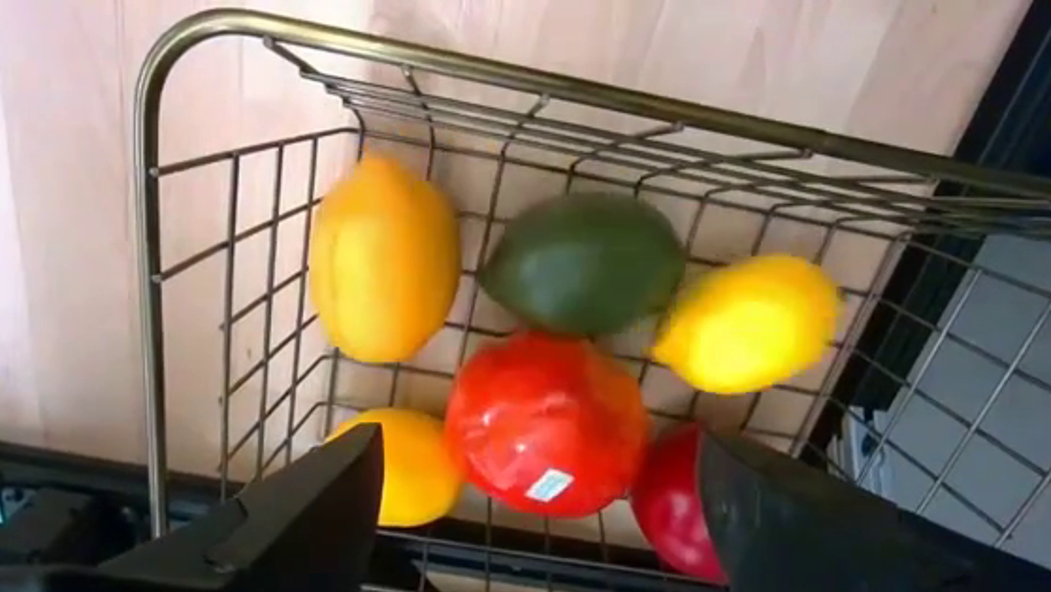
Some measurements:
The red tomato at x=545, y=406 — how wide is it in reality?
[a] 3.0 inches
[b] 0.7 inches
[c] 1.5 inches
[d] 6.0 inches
[a]
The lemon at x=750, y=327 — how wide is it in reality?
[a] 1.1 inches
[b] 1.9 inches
[b]
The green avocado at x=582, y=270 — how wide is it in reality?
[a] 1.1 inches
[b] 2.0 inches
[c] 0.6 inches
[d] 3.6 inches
[b]
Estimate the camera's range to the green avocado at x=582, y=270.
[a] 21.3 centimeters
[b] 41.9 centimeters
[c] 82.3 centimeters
[a]
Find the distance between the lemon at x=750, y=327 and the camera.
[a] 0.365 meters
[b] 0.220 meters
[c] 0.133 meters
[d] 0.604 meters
[b]
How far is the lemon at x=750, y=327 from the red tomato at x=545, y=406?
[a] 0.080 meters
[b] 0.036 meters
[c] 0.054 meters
[a]
